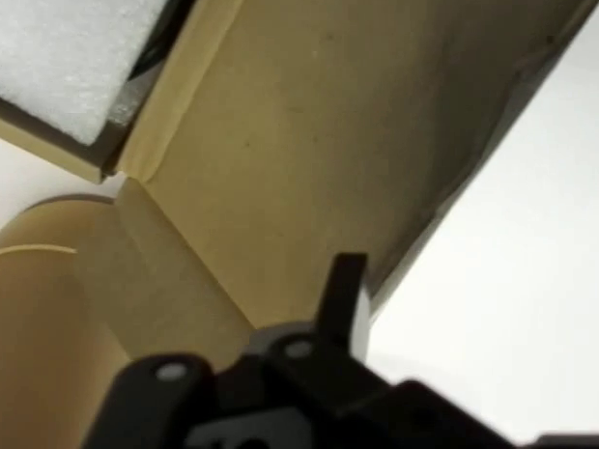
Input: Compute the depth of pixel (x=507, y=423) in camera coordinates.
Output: around 413 millimeters
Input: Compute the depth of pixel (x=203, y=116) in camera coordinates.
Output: around 258 millimeters
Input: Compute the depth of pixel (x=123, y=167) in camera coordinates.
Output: around 286 millimeters
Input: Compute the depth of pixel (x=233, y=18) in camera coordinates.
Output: around 249 millimeters
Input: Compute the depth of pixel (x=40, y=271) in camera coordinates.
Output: around 299 millimeters
